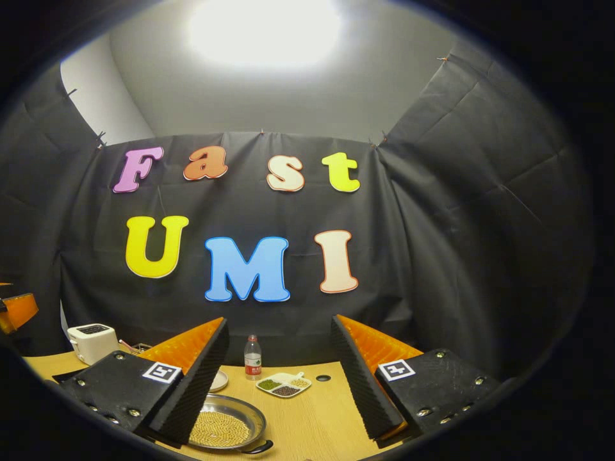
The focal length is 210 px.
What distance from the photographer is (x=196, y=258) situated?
2.511ft

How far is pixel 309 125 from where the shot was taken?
2.370 m

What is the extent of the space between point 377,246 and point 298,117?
2.167 m

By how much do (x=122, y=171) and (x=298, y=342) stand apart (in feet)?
4.513

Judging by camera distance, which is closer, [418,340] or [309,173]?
[418,340]

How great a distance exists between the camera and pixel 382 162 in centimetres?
109.2

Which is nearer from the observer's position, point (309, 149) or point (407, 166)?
point (407, 166)

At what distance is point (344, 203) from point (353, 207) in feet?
0.175

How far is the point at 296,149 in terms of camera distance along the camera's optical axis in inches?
41.87

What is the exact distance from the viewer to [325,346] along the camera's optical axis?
751mm

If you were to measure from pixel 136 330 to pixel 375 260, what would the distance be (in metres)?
1.173

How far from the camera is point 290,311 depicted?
0.780 m

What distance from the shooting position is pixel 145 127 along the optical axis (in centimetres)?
184.3

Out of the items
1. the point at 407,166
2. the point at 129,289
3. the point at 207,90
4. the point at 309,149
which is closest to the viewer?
the point at 129,289

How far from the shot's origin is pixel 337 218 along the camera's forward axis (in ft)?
3.118

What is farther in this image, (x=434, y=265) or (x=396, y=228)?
(x=396, y=228)

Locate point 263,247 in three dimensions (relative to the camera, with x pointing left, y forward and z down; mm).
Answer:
(183, 843, 81)

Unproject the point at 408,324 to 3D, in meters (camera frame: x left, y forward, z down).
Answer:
(-0.460, 0.735, 0.452)

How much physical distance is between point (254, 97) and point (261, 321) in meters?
2.502

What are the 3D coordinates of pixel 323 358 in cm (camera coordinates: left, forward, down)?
(-9.3, 73.1, 62.8)

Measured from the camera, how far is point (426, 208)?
78.1 cm

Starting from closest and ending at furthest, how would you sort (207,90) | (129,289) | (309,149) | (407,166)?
(129,289) → (407,166) → (309,149) → (207,90)

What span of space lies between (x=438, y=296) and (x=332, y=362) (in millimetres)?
541
